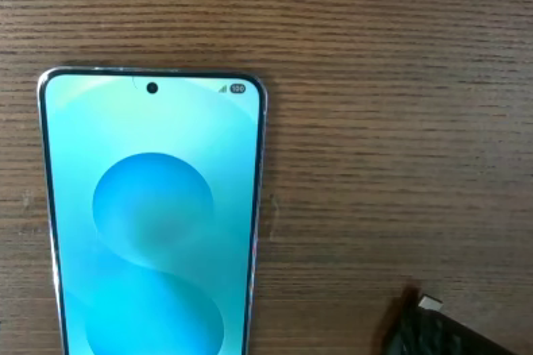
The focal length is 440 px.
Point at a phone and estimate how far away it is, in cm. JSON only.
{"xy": [154, 131], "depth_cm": 13.9}
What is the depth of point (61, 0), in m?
0.13
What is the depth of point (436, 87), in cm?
14.7
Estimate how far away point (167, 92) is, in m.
0.14
